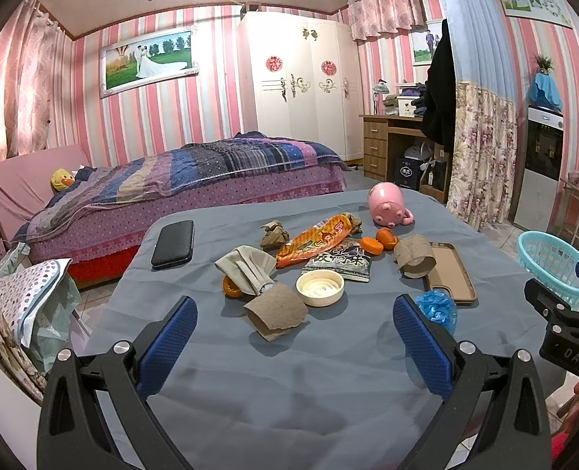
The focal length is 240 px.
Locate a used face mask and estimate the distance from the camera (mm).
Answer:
[247,270], 302 mm

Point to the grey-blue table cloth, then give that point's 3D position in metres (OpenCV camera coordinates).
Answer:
[294,391], at (0.004, 0.146, 0.188)

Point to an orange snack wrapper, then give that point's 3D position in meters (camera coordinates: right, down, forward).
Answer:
(313, 239), at (0.041, 0.007, 0.406)

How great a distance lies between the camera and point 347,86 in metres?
2.67

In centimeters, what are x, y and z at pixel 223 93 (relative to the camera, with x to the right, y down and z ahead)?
(-86.3, -183.5, 261.9)

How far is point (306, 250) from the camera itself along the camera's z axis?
0.38 metres

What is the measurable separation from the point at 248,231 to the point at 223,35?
324.6 cm

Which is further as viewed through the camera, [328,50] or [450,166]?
[328,50]

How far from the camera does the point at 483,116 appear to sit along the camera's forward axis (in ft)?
2.79

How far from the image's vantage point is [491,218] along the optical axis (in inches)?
48.85

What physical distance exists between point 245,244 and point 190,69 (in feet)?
9.96

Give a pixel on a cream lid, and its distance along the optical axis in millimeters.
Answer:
(319, 288), 305 millimeters

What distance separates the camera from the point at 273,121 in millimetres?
2492

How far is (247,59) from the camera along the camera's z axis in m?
2.30

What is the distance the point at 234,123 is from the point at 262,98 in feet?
2.25

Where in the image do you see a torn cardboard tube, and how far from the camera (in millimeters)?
(275, 311), 248 millimeters

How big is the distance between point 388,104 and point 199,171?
2.35 metres

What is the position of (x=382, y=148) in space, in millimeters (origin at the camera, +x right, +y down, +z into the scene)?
(987, -918, 2276)

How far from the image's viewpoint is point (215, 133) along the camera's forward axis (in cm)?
280.7

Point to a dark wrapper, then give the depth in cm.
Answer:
(340, 262), 33.8 cm

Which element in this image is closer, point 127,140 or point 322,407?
point 322,407

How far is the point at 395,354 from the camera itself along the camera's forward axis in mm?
208

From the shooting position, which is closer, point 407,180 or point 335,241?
point 335,241
